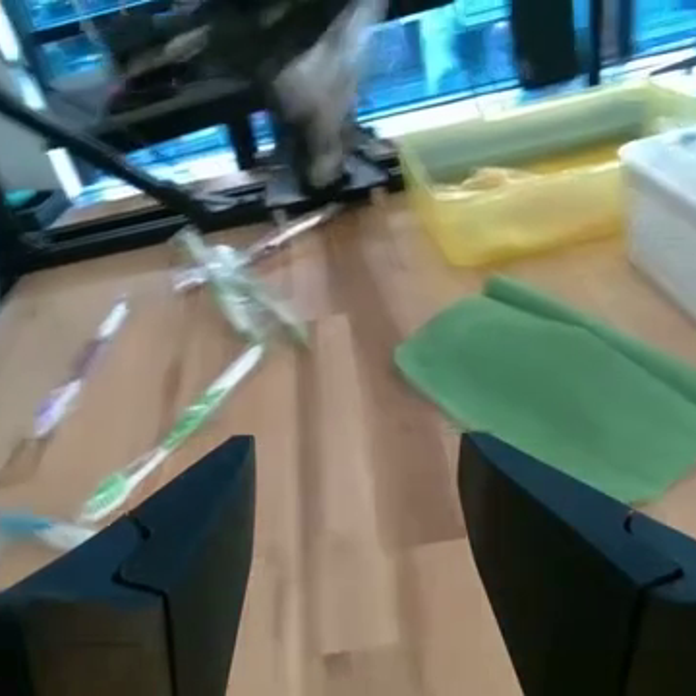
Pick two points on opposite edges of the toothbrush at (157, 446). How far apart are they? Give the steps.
Real span ≈ 17.9 cm
Edge pixels: (83, 521), (260, 344)
Span in the image = √((260 − 83)² + (521 − 344)²) = 250 px
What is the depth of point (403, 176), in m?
0.661
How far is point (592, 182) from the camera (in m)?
0.489
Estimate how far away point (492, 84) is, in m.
3.386
